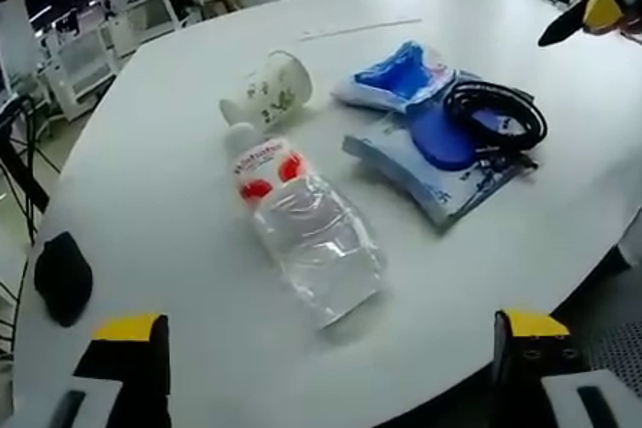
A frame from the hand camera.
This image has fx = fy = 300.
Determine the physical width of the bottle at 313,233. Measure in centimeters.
5.0 cm
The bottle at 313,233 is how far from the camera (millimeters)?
163 mm
